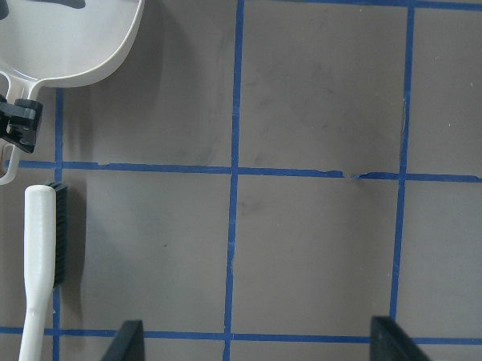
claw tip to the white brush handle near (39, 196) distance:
393 mm
